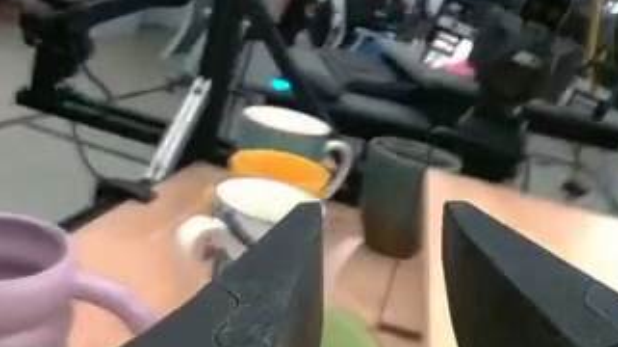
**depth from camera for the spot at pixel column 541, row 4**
0.587 m

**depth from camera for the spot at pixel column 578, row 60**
0.562 m

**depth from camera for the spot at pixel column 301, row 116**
0.683 m

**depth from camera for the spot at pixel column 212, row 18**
0.782 m

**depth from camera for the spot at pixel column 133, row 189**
0.676 m

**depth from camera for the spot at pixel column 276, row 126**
0.623 m

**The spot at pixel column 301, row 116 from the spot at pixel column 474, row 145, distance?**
0.217 m

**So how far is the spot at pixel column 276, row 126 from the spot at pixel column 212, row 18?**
0.235 m

